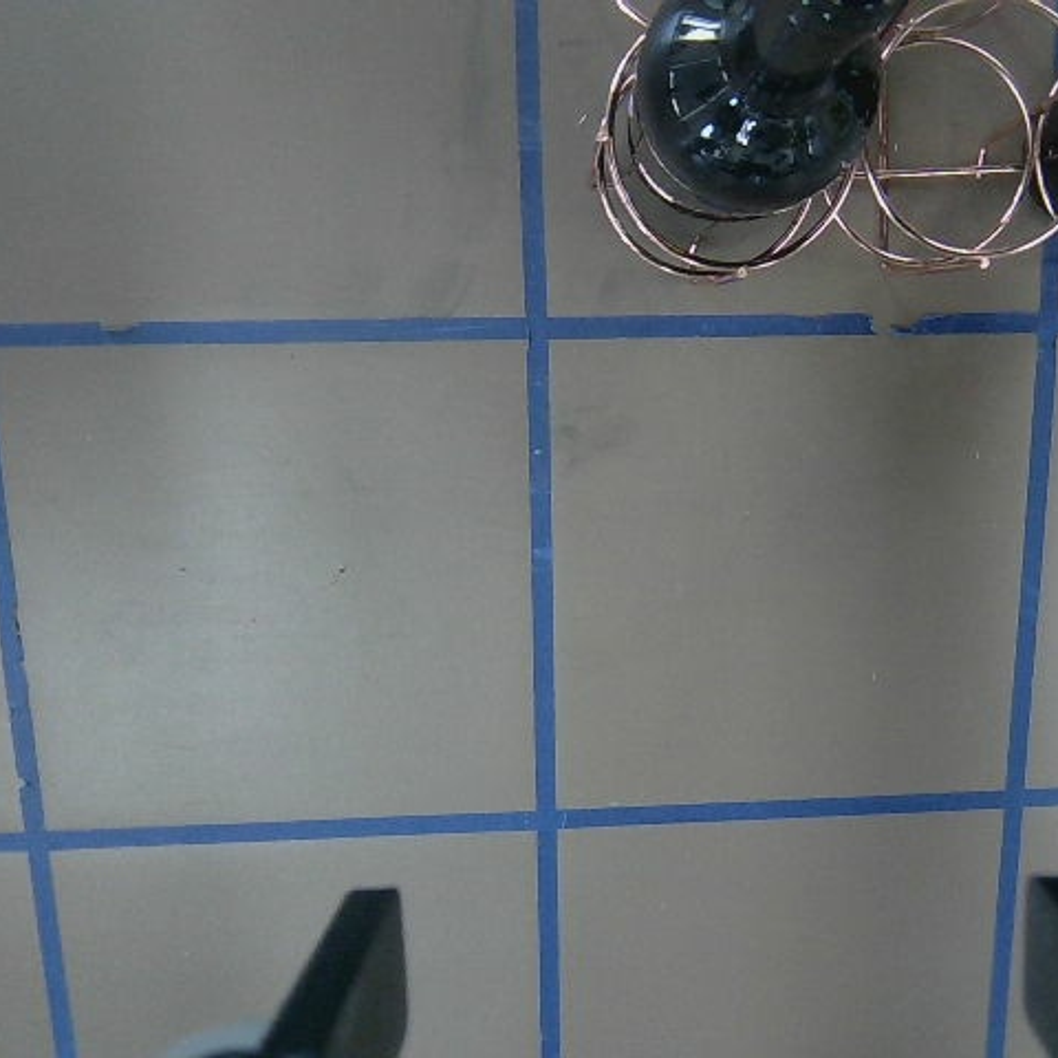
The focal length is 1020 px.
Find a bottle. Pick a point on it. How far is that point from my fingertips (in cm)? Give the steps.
Where the fingertips would meet: at (708, 905), depth: about 16.0 cm
Bottle: at (754, 89), depth: about 26.5 cm
Forward = object depth - fingertip depth = 26.5 - 16.0 = 10.5 cm
Right of the fingertips: about 1.9 cm
Down from the fingertips: about -17.3 cm
Straight-line distance = sqrt(forward^2 + right^2 + down^2) = sqrt(10.5^2 + 1.9^2 + (-17.3)^2) = 20.3 cm
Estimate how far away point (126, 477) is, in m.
0.457
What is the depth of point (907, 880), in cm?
52.3
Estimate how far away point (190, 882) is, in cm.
49.7
